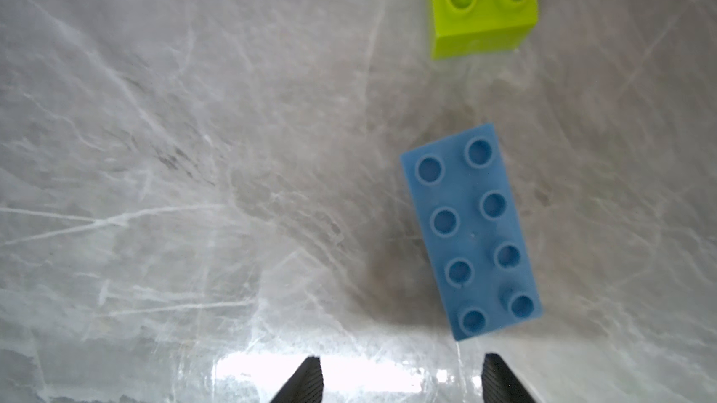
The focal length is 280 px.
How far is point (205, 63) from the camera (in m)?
0.109
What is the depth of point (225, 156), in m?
0.112
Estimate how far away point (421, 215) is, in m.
0.093
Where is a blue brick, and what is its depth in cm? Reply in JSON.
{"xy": [455, 176], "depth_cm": 9.2}
